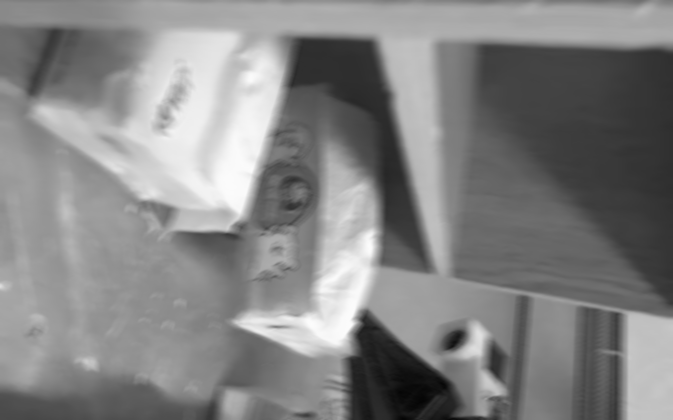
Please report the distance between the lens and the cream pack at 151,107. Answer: Along the camera's viewing axis, the cream pack at 151,107 is 191 millimeters out.
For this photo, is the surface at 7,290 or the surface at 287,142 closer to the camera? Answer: In this photo, of the surface at 7,290 and the surface at 287,142, the one closer to the camera is the surface at 7,290.
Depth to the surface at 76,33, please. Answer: The distance between the lens and the surface at 76,33 is 194 millimeters.
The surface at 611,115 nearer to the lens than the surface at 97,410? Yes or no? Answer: No
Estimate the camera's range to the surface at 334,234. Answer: The camera is separated from the surface at 334,234 by 288 millimeters.
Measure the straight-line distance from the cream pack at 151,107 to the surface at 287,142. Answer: A straight line from the cream pack at 151,107 to the surface at 287,142 would be 115 millimeters long.
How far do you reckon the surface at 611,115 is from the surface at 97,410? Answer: distance from the surface at 611,115 to the surface at 97,410 is roughly 380 millimeters
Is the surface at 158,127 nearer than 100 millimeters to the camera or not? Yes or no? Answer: No
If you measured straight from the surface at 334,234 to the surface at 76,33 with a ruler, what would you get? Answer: From the surface at 334,234 to the surface at 76,33 it is 155 millimeters.
